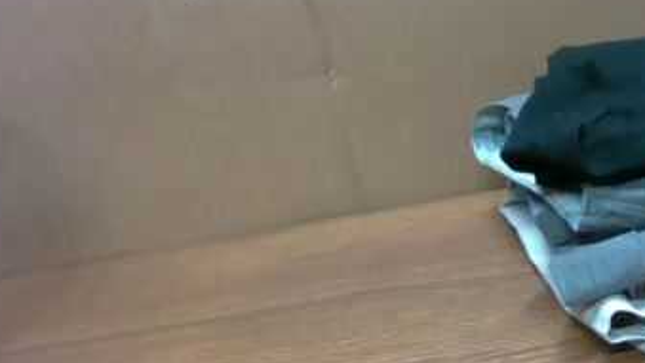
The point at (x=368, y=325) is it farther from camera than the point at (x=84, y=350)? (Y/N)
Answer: N
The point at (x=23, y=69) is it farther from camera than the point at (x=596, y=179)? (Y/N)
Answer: Y
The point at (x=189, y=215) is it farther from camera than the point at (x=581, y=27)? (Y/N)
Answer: Y
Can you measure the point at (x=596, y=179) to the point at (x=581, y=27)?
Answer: around 25.4 centimeters
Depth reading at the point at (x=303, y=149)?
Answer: around 63.7 centimeters
